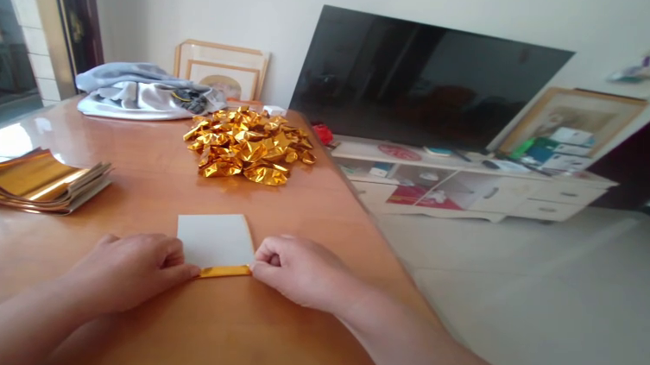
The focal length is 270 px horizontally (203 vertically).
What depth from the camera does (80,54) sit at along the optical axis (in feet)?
3.017

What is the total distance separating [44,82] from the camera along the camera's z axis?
1.007 metres

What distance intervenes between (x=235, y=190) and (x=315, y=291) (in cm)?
31.4

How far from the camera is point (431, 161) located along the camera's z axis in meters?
1.746

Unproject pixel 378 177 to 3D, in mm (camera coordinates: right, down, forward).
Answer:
(291, -45, 1736)

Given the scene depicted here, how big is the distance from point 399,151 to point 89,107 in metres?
1.563

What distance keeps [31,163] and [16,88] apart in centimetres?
149.8

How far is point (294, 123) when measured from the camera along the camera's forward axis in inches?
42.45

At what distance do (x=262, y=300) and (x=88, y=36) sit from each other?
1472 mm

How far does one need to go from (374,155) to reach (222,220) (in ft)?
4.366

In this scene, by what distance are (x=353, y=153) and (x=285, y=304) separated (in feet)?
4.376

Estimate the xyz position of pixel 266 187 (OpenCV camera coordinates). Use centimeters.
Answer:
(-12.0, 1.5, 55.7)

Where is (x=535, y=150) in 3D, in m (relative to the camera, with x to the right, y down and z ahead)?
(1.336, -0.293, 2.240)

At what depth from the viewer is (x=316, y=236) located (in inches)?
17.32

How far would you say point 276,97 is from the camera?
4.722 feet

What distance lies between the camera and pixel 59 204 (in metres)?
0.305

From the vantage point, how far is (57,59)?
902mm

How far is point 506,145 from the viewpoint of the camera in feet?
7.042
